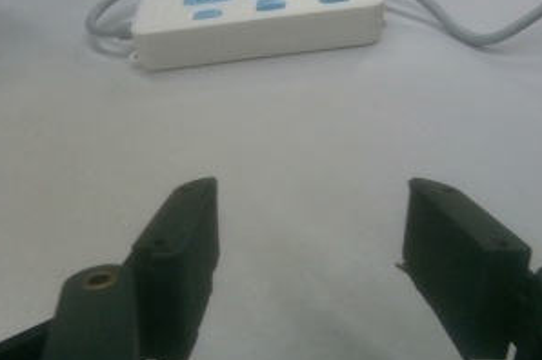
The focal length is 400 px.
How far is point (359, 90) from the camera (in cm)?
23.8
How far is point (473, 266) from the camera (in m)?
0.072
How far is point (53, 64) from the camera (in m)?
0.289
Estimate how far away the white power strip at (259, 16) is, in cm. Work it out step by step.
True size ≈ 16.0 cm
Opposite edges: (133, 32), (382, 1)
Size in pixels = √((382 − 133)² + (32 − 1)²) = 251 px
Distance = focal length × true size ÷ size in pixels = 400 × 16.0 ÷ 251 = 25.5 cm
